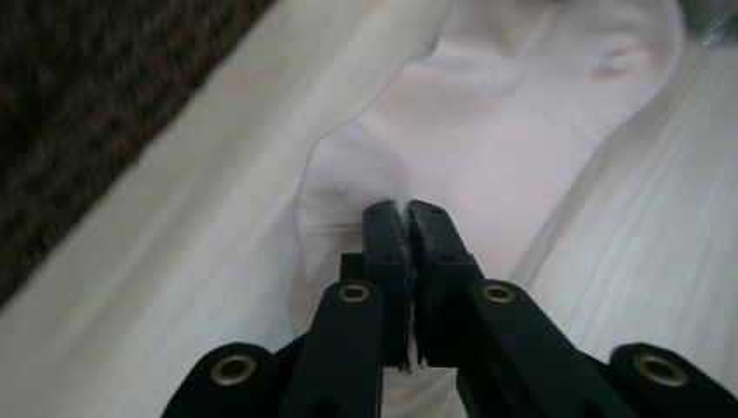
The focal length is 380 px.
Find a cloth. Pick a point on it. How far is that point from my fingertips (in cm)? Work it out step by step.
Where the fingertips would meet: at (401, 234), depth ≈ 11.4 cm
Cloth: at (477, 138), depth ≈ 16.2 cm
Ahead = object depth − fingertip depth = 16.2 − 11.4 = 4.8 cm
Right of the fingertips ≈ 3.7 cm
Down from the fingertips ≈ -3.8 cm
Distance = √(ahead² + right² + down²) = √(4.8² + 3.7² + (-3.8)²) = 7.2 cm
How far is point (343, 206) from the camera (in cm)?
12.6
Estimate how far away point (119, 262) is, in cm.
16.4
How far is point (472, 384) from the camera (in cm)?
7.2
